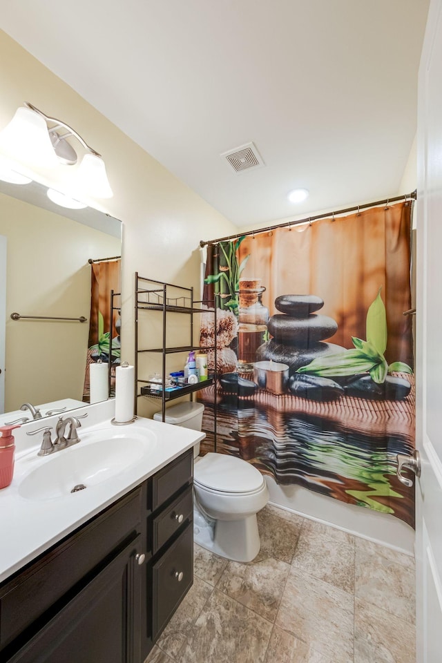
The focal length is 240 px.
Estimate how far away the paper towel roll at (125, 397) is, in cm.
123.7
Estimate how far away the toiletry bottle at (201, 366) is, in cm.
180.6
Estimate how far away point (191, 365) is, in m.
1.761
